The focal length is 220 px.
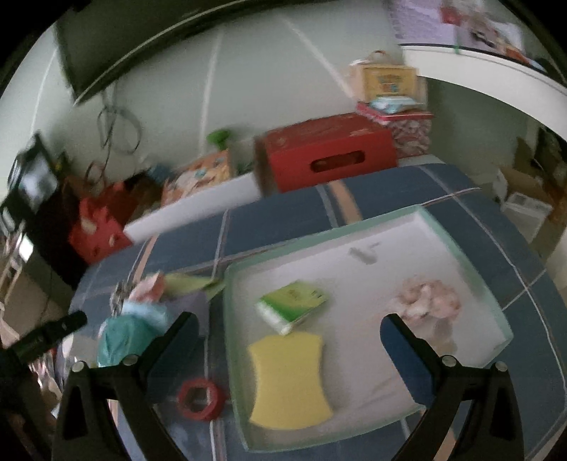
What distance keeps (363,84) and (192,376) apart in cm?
78.5

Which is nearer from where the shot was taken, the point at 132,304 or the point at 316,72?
the point at 132,304

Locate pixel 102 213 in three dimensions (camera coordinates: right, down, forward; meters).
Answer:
(-0.527, -0.105, 0.450)

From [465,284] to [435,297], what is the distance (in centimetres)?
7.8

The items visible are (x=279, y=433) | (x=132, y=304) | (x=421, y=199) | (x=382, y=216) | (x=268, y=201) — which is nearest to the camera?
(x=279, y=433)

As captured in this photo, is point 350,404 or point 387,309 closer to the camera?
point 350,404

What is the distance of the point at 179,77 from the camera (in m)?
0.470

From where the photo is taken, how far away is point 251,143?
26.57 inches

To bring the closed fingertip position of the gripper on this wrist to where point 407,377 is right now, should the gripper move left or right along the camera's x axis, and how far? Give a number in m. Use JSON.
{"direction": "right", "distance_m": 0.050}

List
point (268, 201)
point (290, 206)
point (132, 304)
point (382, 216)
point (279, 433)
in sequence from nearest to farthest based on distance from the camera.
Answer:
point (279, 433)
point (132, 304)
point (382, 216)
point (290, 206)
point (268, 201)

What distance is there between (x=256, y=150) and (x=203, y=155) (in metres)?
0.236

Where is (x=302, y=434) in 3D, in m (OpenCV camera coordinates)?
(0.015, 0.179, 0.156)

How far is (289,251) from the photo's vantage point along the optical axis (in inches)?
11.44

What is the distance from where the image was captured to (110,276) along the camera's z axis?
41.4 centimetres

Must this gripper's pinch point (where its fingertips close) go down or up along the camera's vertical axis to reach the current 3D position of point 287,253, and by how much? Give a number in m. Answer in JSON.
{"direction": "up", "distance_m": 0.032}

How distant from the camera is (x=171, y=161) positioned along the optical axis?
0.674 meters

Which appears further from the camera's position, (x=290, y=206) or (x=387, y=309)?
(x=290, y=206)

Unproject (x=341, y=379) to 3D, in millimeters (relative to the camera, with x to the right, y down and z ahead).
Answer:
(54, 129, 187)

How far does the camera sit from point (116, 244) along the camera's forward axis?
52.5cm

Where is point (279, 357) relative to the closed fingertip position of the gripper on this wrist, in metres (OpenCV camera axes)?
(-0.008, 0.065, 0.061)

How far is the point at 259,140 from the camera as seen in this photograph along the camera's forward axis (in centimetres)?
67.4

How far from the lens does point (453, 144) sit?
2.357 feet

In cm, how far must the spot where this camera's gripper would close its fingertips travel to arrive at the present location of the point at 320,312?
12.5

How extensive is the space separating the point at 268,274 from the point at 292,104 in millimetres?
601

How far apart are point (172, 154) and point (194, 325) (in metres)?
0.772

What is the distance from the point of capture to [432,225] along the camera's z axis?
25.5cm

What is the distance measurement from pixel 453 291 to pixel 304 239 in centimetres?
19.8
